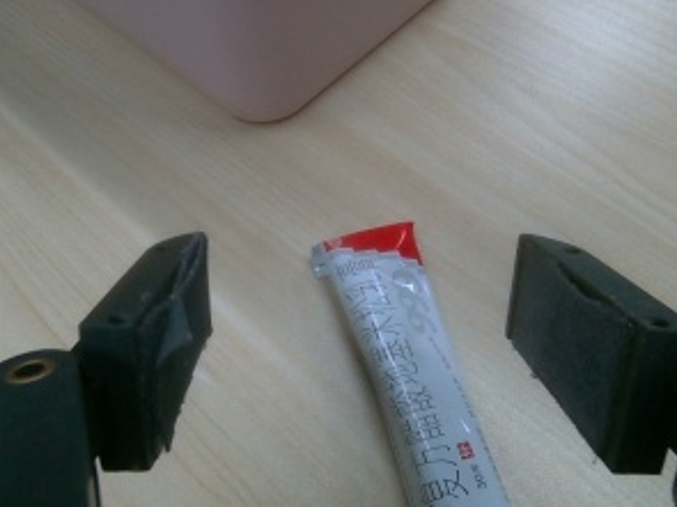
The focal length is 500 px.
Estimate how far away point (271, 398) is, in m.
0.141
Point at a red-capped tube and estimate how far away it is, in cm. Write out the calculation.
Position in the image: (402, 336)
Edges: (375, 387), (456, 360)
Size in pixels = √((456 − 375)² + (387 − 360)²) = 85 px
Actual size ≈ 2.4 cm
Depth = focal length × actual size ÷ size in pixels = 500 × 2.4 ÷ 85 = 14.1 cm
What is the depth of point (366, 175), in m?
0.179
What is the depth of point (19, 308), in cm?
15.3
